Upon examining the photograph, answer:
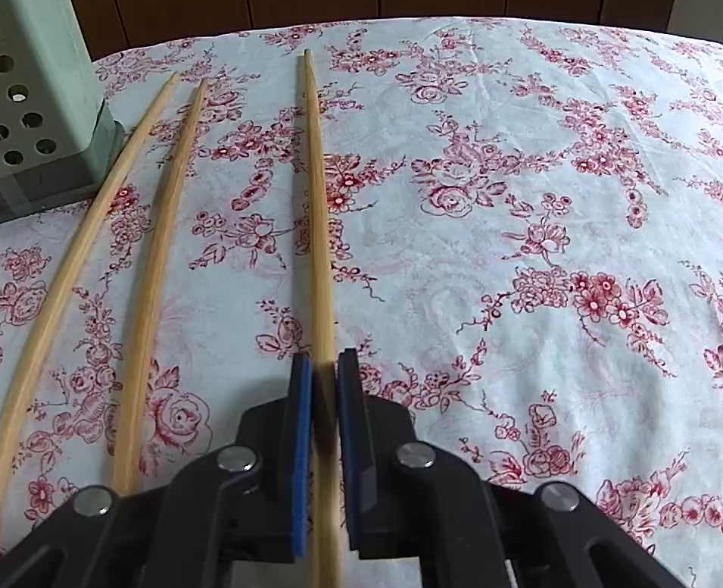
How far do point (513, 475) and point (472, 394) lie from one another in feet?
0.09

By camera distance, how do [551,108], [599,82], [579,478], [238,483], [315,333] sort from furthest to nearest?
[599,82] → [551,108] → [315,333] → [579,478] → [238,483]

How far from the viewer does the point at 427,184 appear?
0.18 meters

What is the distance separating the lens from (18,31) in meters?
0.11

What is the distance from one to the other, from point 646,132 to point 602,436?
0.571 feet

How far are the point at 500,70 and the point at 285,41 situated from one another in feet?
0.43

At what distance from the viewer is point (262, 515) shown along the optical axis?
2.85 inches

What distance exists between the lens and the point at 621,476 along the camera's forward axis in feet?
0.36

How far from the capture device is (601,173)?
18.5cm

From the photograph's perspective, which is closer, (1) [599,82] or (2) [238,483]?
(2) [238,483]

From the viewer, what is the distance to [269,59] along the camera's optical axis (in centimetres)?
24.2

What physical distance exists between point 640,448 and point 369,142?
0.516 ft

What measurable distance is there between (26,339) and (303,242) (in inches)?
4.27

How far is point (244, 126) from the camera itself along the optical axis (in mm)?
203

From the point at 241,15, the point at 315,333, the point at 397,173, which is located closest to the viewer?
the point at 315,333

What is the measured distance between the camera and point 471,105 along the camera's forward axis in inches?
8.33

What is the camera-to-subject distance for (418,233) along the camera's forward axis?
16.3 cm

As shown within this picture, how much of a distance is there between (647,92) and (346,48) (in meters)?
0.19

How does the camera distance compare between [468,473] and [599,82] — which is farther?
[599,82]

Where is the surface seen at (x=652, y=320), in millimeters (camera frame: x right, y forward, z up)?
(102, 139, -11)

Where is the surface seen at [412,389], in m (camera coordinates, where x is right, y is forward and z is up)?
(0.014, 0.130, -0.027)

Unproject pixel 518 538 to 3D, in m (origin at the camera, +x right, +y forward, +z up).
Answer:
(0.028, 0.072, -0.044)

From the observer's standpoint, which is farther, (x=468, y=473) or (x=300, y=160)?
(x=300, y=160)
